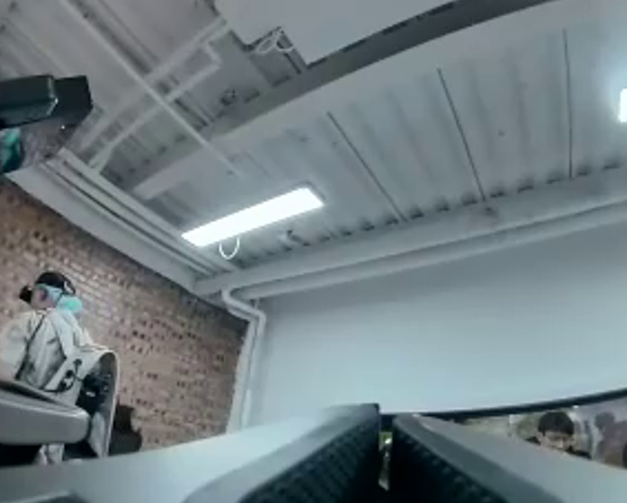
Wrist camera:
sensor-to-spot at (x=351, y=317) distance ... 2.90 m
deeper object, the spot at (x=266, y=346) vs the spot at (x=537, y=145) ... the spot at (x=266, y=346)
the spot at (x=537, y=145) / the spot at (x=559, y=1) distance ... 1.09 m
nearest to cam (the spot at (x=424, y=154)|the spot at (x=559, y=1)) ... the spot at (x=559, y=1)
